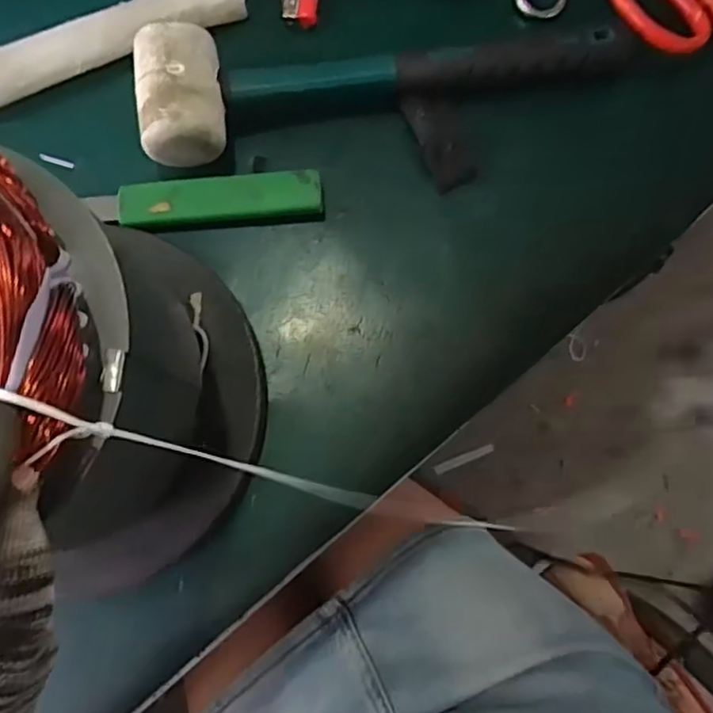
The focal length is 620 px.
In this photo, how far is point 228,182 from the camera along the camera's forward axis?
359 mm

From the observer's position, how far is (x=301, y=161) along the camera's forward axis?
381 mm

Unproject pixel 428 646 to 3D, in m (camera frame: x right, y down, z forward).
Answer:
(0.054, 0.216, 0.465)

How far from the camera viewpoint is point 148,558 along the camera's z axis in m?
0.320

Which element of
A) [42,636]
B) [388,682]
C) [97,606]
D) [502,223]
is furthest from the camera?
[388,682]

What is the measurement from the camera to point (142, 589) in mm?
326

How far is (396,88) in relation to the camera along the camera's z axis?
1.195 ft

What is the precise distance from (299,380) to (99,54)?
0.231 m

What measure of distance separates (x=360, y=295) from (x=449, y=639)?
0.276 metres

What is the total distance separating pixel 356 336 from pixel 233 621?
16.7 cm

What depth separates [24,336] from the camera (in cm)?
17.9

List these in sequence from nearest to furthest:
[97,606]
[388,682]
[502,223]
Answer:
1. [97,606]
2. [502,223]
3. [388,682]

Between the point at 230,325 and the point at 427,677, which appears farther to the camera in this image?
the point at 427,677

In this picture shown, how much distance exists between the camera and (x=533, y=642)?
0.465 metres

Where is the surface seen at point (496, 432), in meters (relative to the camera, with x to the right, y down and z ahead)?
(0.251, 0.136, 1.118)

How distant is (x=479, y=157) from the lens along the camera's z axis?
1.222 feet

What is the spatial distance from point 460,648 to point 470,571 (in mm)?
57

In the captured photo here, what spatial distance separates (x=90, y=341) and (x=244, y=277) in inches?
6.22

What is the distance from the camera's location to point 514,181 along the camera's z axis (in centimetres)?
37.2

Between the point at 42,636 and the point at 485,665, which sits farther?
the point at 485,665

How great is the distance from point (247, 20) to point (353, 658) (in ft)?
1.461

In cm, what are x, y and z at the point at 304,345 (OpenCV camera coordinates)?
(-3.0, -0.6, 35.6)

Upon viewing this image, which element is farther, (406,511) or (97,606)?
(406,511)
